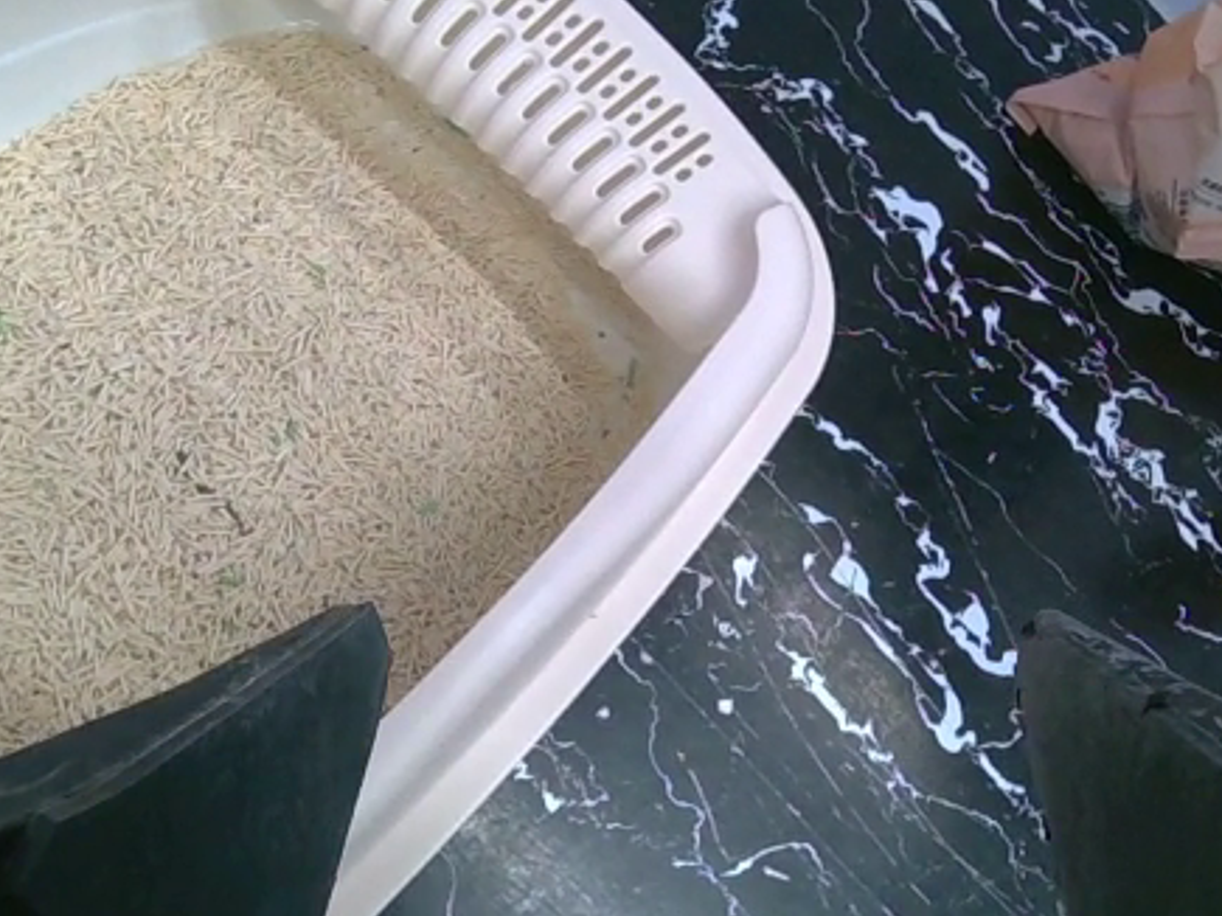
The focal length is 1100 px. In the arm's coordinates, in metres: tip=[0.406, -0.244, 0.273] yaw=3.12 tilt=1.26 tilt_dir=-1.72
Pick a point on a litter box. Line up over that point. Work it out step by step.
Litter box: pixel (776, 332)
Where the gripper would land: (472, 774)
Offset right in the picture ≈ 0.082 m
Offset up in the picture ≈ 0.142 m
Picture right, in the arm's axes = (cos(yaw), sin(yaw)) = (cos(3.12), sin(3.12)) = (-1.000, 0.022)
Picture up, in the arm's axes = (-sin(yaw), cos(yaw)) = (-0.022, -1.000)
Move = offset right · picture right + offset up · picture up = 0.082 · (-1.000, 0.022) + 0.142 · (-0.022, -1.000) = (-0.085, -0.140) m
Target = tip + move = (0.406, -0.244) + (-0.085, -0.140) = (0.321, -0.384) m
Distance to move = √((-0.085)² + (-0.140)²) = 0.164 m
Lined up before the move (within 0.02 m)? 0.164 ≥ 0.02, so no
